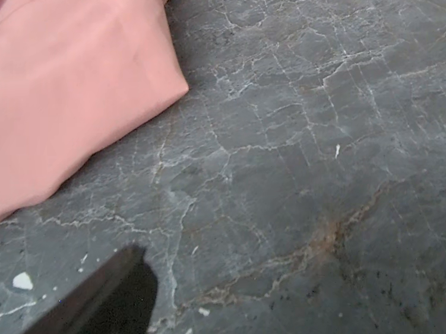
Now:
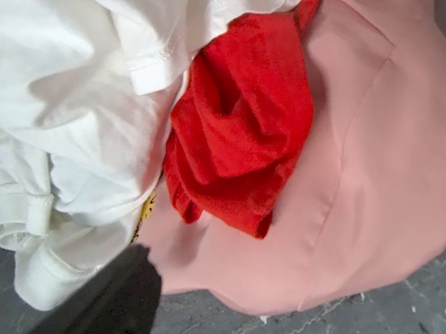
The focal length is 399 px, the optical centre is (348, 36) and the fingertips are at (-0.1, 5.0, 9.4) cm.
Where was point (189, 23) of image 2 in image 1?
out of view
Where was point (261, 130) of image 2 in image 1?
out of view
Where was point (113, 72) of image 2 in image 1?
out of view
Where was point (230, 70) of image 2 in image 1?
out of view
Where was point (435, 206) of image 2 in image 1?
[62, 124]
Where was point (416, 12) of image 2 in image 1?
out of view
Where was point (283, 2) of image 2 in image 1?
out of view
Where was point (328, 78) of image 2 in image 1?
out of view
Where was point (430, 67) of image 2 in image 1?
out of view
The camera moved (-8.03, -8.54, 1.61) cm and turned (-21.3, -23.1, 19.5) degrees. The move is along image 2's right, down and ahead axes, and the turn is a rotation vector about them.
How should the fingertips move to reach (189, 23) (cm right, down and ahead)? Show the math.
In image 1: out of view, so can't triangulate
Depth by eye ≈ 23.3 cm
Right of the camera = (x - centre x) * depth / focal length = (189 - 348) * 23.3 / 399 = -9.3 cm
Down from the camera = (y - centre y) * depth / focal length = (23 - 36) * 23.3 / 399 = -0.8 cm
From the fingertips = (right, down, depth) - fingertips = (-9.3, -0.8, 23.3) - (-0.1, 5.0, 9.4) = (-9.2, -5.8, 13.9) cm
If I closed now, would that point be between the fingertips? no
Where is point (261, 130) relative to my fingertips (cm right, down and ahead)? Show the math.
In image 1: out of view, so can't triangulate
Depth by eye ≈ 22.1 cm
Right of the camera ≈ -4.8 cm
Down from the camera ≈ 4.9 cm
From the fingertips = (right, down, depth) - fingertips = (-4.8, 4.9, 22.1) - (-0.1, 5.0, 9.4) = (-4.7, -0.1, 12.7) cm
If I closed now, would that point be between the fingertips? no
